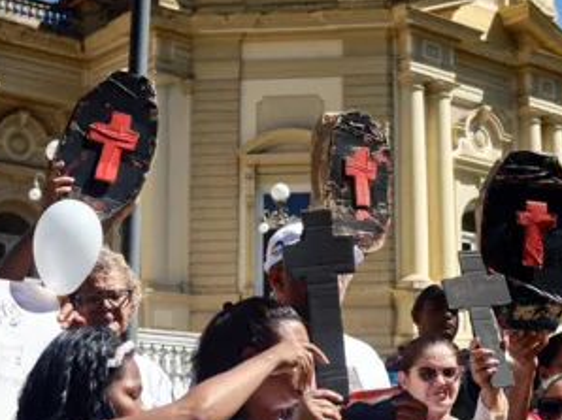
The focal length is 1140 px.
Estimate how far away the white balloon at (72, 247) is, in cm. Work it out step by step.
Edge pixels: (66, 198), (66, 296)
True size ≈ 35.9 cm
Size in the image = 296 - 198 = 98 px
Depth = focal length × true size / size in the image = 1140 × 35.9 / 98 = 417.6 cm
